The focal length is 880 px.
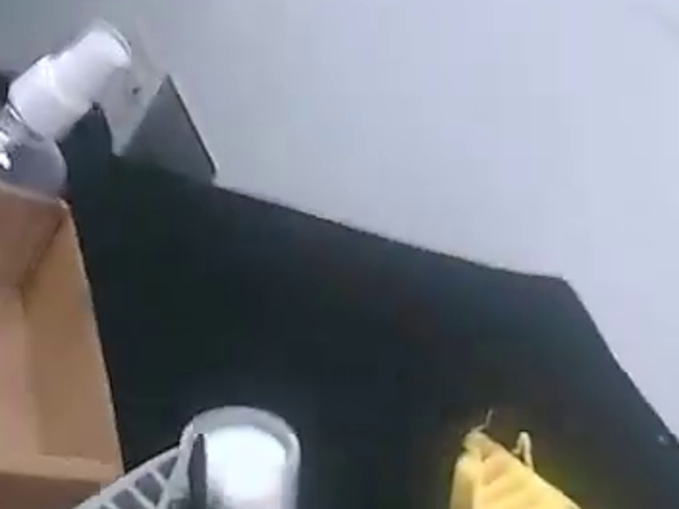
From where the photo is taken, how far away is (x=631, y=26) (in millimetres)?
835

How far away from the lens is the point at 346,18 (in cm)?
110.0

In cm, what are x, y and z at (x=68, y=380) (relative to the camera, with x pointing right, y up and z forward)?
(-11.4, -5.3, 36.2)

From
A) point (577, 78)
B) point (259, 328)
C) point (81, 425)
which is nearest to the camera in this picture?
point (81, 425)

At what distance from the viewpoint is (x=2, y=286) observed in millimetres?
386

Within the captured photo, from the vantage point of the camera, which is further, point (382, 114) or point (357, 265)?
point (382, 114)

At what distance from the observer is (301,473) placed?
43.6 cm

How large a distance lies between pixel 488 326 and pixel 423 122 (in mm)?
361

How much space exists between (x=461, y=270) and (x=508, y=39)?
297 millimetres

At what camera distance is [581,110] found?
86.3 cm

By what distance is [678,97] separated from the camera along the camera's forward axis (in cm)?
79.8

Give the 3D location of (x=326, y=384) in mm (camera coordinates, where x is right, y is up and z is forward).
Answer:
(-7, -76, 511)

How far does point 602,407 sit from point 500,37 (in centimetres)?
42.1

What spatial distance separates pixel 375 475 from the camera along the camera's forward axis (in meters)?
0.469

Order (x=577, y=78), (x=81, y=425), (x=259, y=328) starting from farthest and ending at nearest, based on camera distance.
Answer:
1. (x=577, y=78)
2. (x=259, y=328)
3. (x=81, y=425)

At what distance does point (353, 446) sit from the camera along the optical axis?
0.479m

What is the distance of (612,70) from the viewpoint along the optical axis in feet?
2.773

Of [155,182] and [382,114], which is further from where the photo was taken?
[382,114]

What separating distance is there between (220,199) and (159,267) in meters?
0.121

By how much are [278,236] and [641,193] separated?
14.62 inches

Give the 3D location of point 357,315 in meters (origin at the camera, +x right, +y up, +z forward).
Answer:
(0.013, -0.042, 0.598)

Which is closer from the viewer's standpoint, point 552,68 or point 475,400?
point 475,400

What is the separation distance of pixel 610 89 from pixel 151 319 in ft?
1.810
